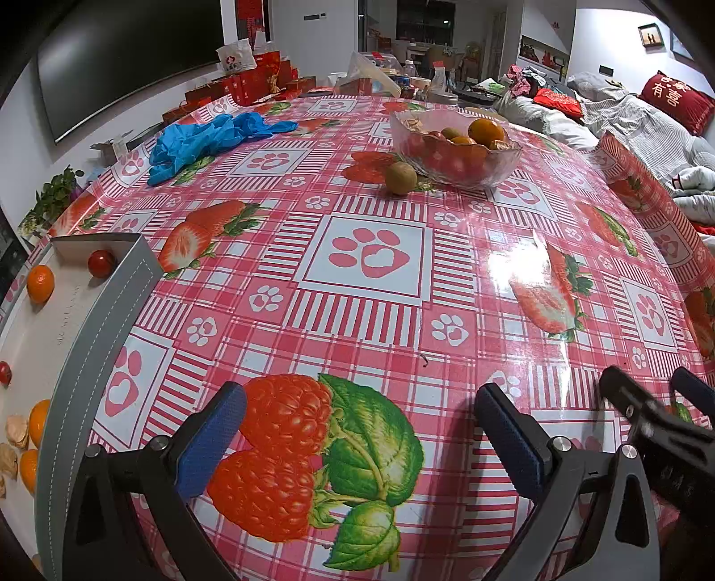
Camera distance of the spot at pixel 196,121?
Roughly 35.1 cm
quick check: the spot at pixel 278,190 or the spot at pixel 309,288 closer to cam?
The spot at pixel 309,288
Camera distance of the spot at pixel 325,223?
Roughly 18.3 cm
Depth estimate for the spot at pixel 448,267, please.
Roughly 15.8 cm
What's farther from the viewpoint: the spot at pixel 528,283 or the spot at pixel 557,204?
The spot at pixel 557,204
